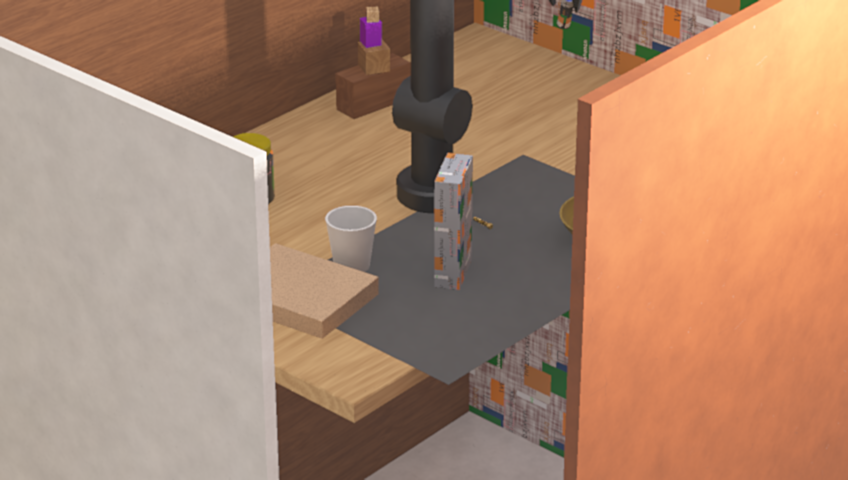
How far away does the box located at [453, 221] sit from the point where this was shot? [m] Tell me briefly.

It's about 3.17 m away.

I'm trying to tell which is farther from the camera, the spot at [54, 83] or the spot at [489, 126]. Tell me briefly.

Looks like the spot at [489, 126].

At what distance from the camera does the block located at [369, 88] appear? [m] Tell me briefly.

3.68 m.

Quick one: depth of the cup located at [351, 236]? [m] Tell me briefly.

About 3.22 m.

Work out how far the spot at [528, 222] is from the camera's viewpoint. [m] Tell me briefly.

3.39 m.

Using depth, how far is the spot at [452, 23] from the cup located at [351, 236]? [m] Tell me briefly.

Somewhere around 0.35 m.

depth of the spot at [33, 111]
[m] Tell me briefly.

I'd estimate 2.90 m.

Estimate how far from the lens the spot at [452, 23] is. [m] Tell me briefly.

Its depth is about 3.30 m.

